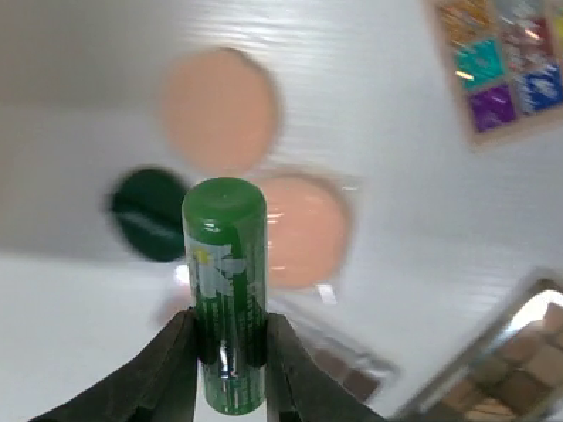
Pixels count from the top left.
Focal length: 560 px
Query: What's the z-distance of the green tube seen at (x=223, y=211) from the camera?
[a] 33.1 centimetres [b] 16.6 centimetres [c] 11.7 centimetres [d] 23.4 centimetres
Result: c
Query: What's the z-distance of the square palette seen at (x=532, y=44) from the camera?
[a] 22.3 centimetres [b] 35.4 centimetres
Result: a
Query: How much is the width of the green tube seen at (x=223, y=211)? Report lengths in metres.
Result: 0.017 metres
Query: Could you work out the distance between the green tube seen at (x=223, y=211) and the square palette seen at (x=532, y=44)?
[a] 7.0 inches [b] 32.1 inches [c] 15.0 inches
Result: a
